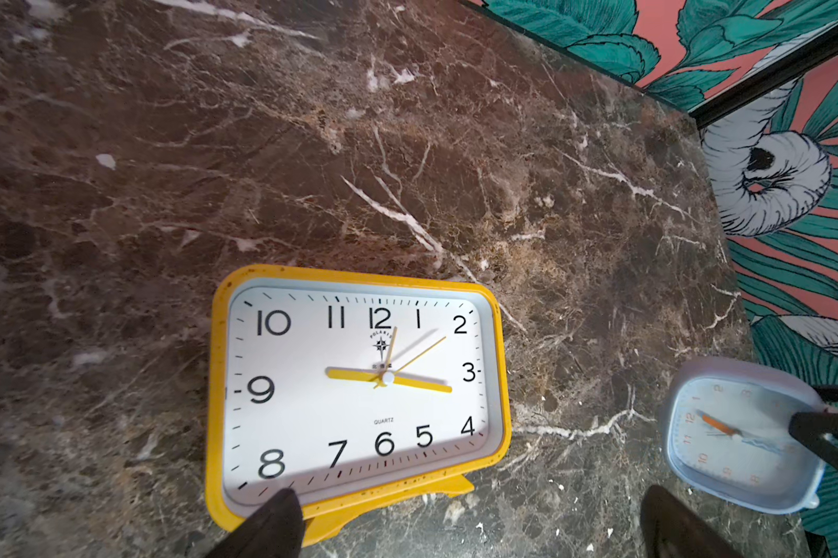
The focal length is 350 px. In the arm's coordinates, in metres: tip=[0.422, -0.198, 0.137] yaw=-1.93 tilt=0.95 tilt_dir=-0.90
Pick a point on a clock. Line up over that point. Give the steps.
Clock: pixel (360, 396)
Where the gripper would land: (356, 470)
Offset right in the image: about -0.001 m
Offset up in the image: about 0.032 m
Image right, in the arm's axes = (cos(yaw), sin(yaw)) = (cos(-1.93), sin(-1.93)) = (-0.352, -0.936)
Image up, in the arm's axes = (-sin(yaw), cos(yaw)) = (0.936, -0.352)
Move = offset right * image right + offset up * image up = -0.001 * (-0.352, -0.936) + 0.032 * (0.936, -0.352) = (0.030, -0.010) m
New position = tip + move = (0.422, -0.198) + (0.030, -0.010) = (0.452, -0.208) m
Distance to move = sqrt(0.030^2 + (-0.010)^2) = 0.032 m
Lined up before the move (within 0.02 m)? 0.032 >= 0.02, so no
